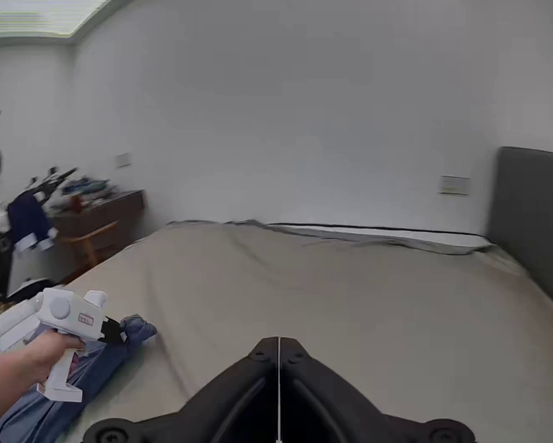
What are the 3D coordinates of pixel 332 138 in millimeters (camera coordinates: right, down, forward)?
(282, -428, 1164)

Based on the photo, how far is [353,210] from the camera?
1.251m

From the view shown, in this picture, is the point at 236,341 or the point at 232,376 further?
the point at 236,341

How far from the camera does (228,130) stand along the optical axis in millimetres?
1305

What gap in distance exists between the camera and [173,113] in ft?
4.477

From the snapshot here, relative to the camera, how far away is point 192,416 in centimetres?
5.1

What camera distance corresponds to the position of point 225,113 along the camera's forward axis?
127.9cm

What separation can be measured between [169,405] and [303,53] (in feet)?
4.811

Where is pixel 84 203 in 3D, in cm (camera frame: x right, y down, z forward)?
(-125.0, -14.6, 124.8)

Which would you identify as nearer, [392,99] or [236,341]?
[236,341]

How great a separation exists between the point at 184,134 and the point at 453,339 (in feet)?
5.326

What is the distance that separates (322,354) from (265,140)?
1.093 metres

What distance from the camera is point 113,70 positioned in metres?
1.376

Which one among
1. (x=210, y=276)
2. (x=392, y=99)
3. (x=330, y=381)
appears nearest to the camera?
(x=330, y=381)

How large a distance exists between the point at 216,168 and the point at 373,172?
89.3cm

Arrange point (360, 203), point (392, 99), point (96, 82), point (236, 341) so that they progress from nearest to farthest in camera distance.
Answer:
point (236, 341) < point (392, 99) < point (360, 203) < point (96, 82)

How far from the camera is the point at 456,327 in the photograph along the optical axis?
480mm

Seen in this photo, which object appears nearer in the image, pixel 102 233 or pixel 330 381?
pixel 330 381

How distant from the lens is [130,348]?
447 mm

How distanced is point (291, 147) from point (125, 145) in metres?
1.271

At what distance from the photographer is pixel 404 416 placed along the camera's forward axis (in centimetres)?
29.7

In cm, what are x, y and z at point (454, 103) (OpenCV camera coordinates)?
(88.3, -61.2, 90.2)

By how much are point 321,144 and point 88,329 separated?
1.197 metres
